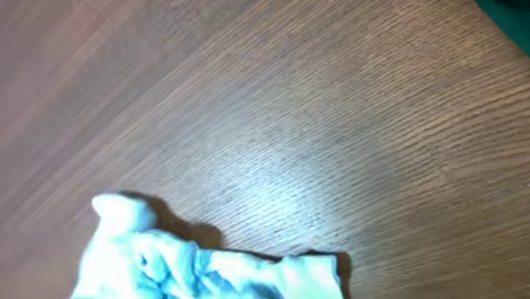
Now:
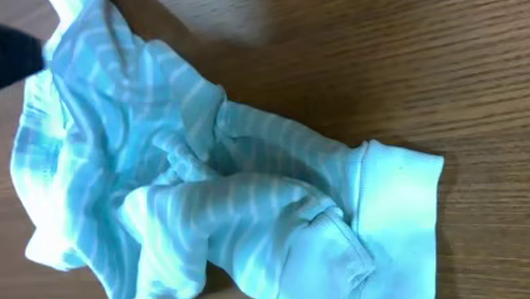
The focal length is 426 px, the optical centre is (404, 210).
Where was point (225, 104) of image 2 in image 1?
[198, 251]
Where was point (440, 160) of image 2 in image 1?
[332, 258]
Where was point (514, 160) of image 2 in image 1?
[378, 246]
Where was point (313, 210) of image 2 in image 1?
out of view
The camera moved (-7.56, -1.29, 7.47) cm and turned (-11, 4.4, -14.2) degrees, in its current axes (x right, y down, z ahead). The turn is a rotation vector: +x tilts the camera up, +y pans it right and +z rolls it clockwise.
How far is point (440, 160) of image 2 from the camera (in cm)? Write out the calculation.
Same point in image 1: (332, 258)
Lens distortion: small
Without the rotation = (332, 258) rotated by (11, -4.4, 14.2) degrees = (298, 153)
Shift in x = 298 - 440 = -142 px
Pixels from centre = 298 - 404 = -106 px
Depth = (focal length * move right - pixels from centre * move ahead) / shift = (426 * (-7.56) - (-106) * 7.47) / (-142) = (-3220.56 - (-791.82)) / (-142) = -2428.74 / (-142) = 17.1 cm
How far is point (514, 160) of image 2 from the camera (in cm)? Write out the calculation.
Same point in image 1: (378, 246)
Lens distortion: small
Without the rotation = (378, 246) rotated by (11, -4.4, 14.2) degrees = (347, 153)
Shift in x = 347 - 514 = -167 px
Pixels from centre = 347 - 404 = -57 px
Depth = (focal length * move right - pixels from centre * move ahead) / shift = (426 * (-7.56) - (-57) * 7.47) / (-167) = (-3220.56 - (-425.79)) / (-167) = -2794.77 / (-167) = 16.7 cm
